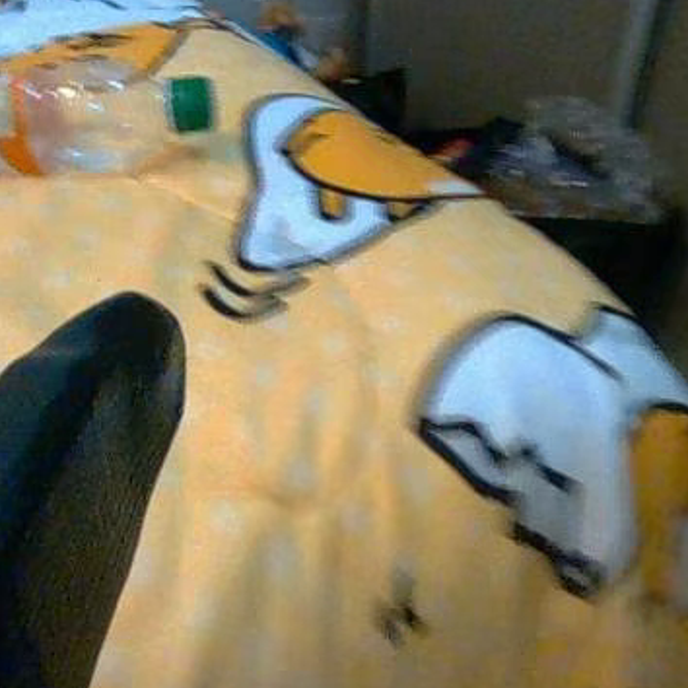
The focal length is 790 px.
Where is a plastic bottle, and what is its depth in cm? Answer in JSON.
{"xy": [90, 115], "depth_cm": 39.7}
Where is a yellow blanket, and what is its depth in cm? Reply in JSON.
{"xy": [401, 529], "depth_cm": 28.3}
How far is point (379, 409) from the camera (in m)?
0.30
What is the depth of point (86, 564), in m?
0.07
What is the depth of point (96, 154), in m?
0.41
